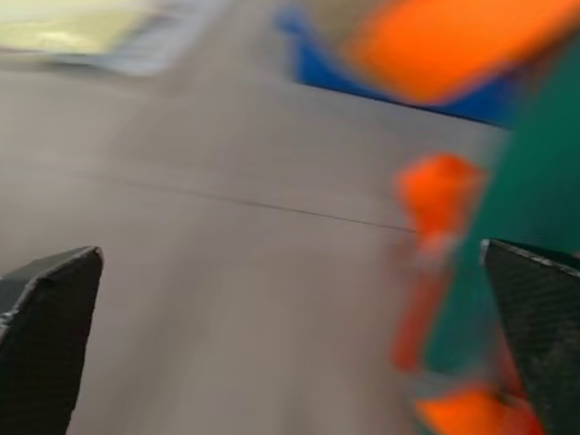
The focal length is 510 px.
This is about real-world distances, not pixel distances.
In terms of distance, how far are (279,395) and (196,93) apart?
17.9 centimetres

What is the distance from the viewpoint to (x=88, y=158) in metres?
0.236

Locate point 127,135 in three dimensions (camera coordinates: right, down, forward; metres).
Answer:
(-0.082, -0.042, 0.251)

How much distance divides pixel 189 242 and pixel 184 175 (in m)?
0.041

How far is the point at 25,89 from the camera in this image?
0.264m

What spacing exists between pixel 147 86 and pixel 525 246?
0.238 metres

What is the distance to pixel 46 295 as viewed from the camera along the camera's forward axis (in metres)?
0.071

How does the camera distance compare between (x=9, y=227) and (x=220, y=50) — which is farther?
(x=220, y=50)

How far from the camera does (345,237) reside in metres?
0.222

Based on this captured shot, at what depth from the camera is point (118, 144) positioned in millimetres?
246

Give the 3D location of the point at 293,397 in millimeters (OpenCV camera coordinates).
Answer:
(1, 59, 170)

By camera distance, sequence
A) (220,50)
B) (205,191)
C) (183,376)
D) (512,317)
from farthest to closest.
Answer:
(220,50), (205,191), (183,376), (512,317)

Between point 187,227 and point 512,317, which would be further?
point 187,227

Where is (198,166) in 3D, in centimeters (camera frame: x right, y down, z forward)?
(-4.4, -2.5, 24.2)

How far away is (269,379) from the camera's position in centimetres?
17.3

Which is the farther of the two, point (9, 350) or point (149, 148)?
point (149, 148)

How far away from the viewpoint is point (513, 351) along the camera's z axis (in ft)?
0.304

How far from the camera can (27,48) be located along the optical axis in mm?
294

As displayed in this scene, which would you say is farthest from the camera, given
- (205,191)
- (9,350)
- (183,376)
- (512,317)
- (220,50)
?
(220,50)

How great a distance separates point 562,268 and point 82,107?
245 millimetres

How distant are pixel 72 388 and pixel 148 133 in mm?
193

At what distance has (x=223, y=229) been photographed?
217 mm

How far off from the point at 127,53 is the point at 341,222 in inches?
6.98
